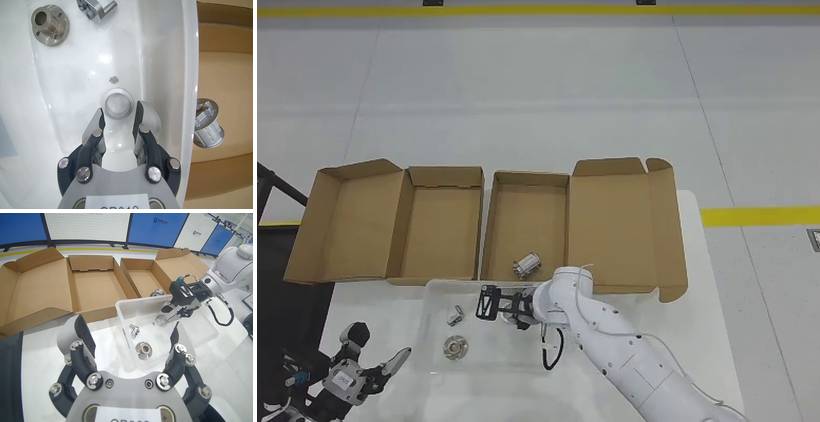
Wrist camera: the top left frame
**distance camera the point at x=174, y=161
Measure in cm. Tell me briefly.**
I'd estimate 6.8 centimetres.

**For this image, is the point at x=110, y=63 less than 6 centimetres away from the camera? Yes or no?**
no

**More than 9.5 centimetres between the camera and the point at x=135, y=23? Yes or no?**
yes

**Where along the depth axis is the point at x=22, y=89, counting from the camera? Measure in cm. Tell me briefly.**
About 16.2 centimetres from the camera.

**Distance of the point at x=98, y=58 from the lens? Measure in cm. Tell me briefly.**
The point at x=98, y=58 sits about 14.8 centimetres away.

